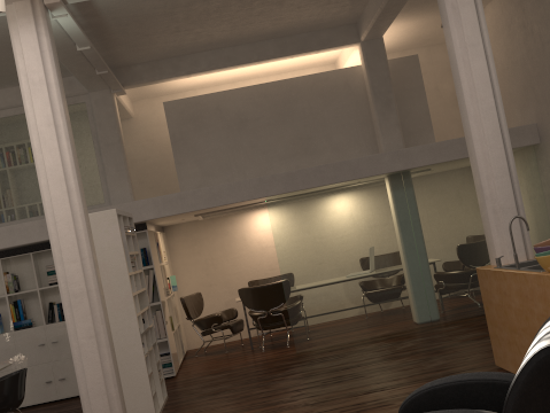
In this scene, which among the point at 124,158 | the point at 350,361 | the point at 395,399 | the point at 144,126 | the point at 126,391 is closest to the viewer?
the point at 395,399

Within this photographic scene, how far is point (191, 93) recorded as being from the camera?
21469 mm

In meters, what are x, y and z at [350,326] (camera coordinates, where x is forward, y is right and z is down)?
(16.98, 1.27, 2.00)

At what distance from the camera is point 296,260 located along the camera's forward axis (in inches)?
669

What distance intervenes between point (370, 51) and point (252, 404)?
7.51 m

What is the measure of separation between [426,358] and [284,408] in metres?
2.55

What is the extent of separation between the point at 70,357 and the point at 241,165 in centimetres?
442

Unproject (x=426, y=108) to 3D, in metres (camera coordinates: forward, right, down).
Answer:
(18.23, 2.72, -1.76)

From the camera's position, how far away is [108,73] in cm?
1569

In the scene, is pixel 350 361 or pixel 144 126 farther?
pixel 144 126

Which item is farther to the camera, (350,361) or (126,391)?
(350,361)

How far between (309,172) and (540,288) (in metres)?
7.71

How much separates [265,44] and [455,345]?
649cm

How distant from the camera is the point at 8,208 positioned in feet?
57.4

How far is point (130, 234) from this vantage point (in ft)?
45.8

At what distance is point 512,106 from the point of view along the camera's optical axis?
59.0 ft

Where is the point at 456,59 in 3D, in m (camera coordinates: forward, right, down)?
(11.31, 2.02, -1.65)

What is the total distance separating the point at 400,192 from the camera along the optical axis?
17103 millimetres

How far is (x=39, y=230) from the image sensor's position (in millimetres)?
16442

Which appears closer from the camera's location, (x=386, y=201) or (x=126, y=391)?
(x=126, y=391)

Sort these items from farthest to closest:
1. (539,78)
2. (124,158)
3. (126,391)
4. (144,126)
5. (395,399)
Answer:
(144,126)
(124,158)
(539,78)
(126,391)
(395,399)

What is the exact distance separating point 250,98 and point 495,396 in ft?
39.7

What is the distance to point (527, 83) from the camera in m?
16.9
